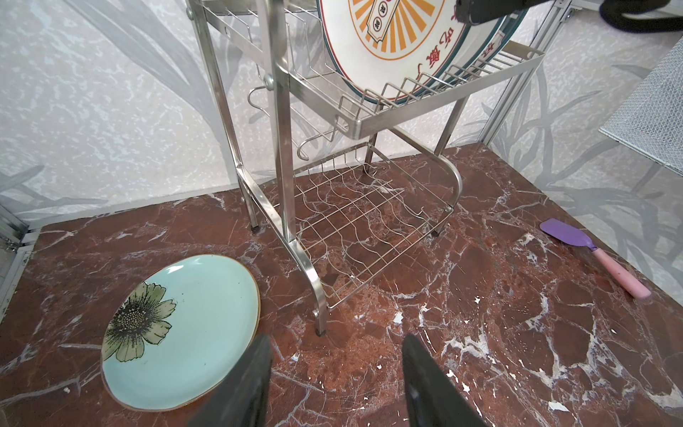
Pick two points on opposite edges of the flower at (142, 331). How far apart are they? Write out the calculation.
Physical size ≈ 7.6 cm
Edge pixels: (117, 310), (157, 344)
Size in pixels = √((157 − 117)² + (344 − 310)²) = 52 px
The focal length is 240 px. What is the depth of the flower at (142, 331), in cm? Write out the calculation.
Depth = focal length × physical size / size in pixels = 240 × 7.6 / 52 = 35.1 cm
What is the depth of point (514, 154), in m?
0.767
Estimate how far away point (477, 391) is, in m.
0.347
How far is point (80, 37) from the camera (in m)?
0.331
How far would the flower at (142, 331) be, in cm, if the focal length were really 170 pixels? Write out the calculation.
Depth = focal length × physical size / size in pixels = 170 × 7.6 / 52 = 24.8 cm
